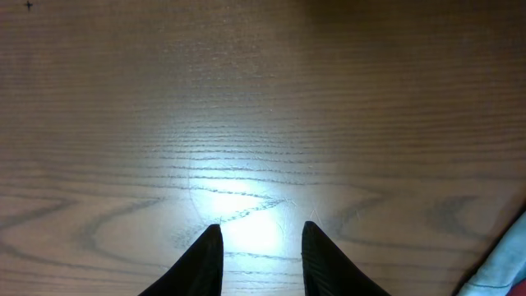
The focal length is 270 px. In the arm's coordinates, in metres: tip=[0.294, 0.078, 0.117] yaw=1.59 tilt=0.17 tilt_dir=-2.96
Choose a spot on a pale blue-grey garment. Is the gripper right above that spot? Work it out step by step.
Pale blue-grey garment: pixel (501, 272)
Where the gripper would land: (265, 149)
Error right in the image ≈ 0.205 m
Error up in the image ≈ -0.104 m
Image right, in the arm's axes = (cos(yaw), sin(yaw)) = (cos(1.59), sin(1.59)) = (-0.019, 1.000)
Image up, in the arm's axes = (-sin(yaw), cos(yaw)) = (-1.000, -0.019)
Move = error right * image right + error up * image up = 0.205 * (-0.019, 1.000) + (-0.104) * (-1.000, -0.019) = (0.100, 0.207) m
New position = tip + move = (0.294, 0.078) + (0.100, 0.207) = (0.394, 0.285) m
Distance to move = sqrt(0.100^2 + 0.207^2) = 0.230 m
Lined up (within 0.02 m)? 0.230 >= 0.02, so no
